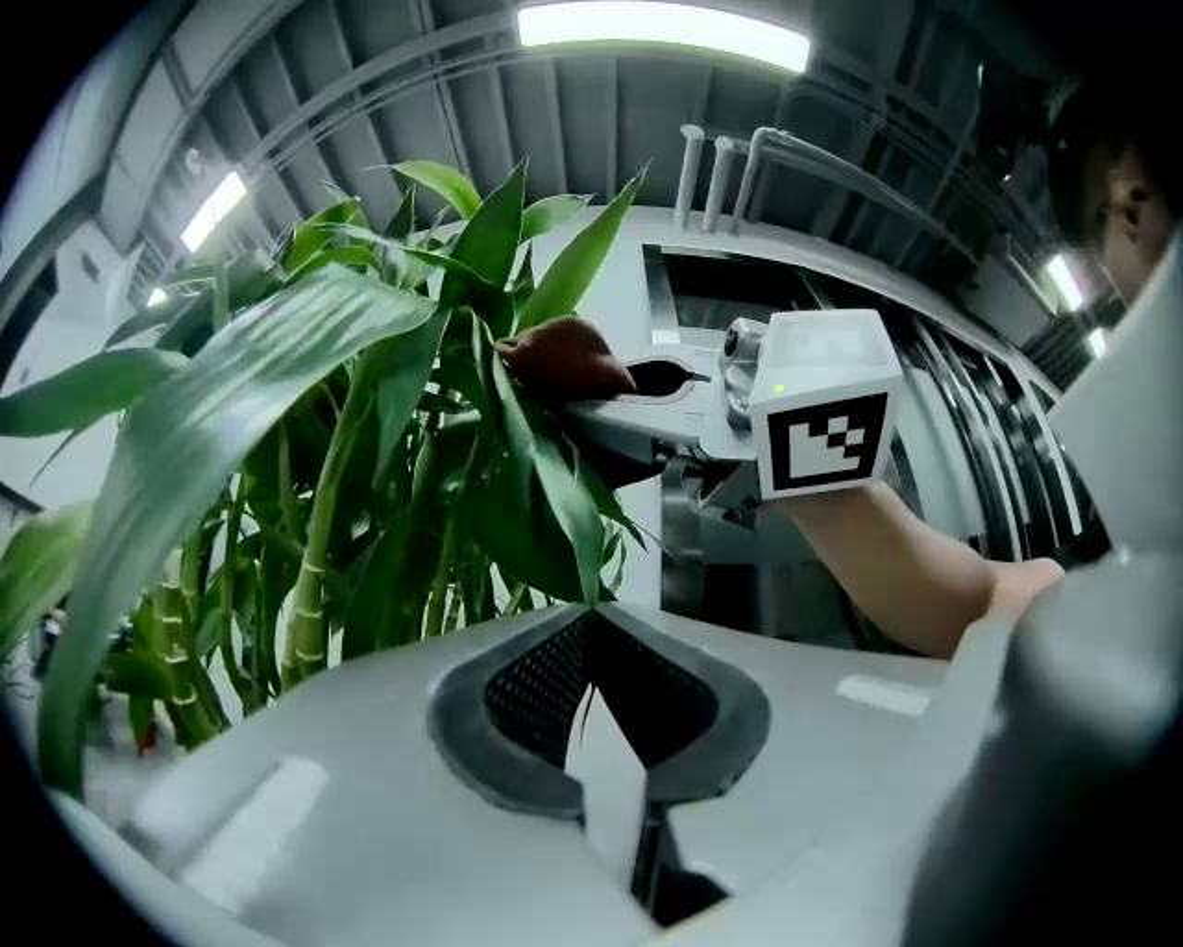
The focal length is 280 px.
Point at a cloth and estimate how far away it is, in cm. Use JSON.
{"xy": [564, 352], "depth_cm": 15.6}
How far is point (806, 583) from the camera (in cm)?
55.4
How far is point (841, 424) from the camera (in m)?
0.09
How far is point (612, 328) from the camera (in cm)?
79.6
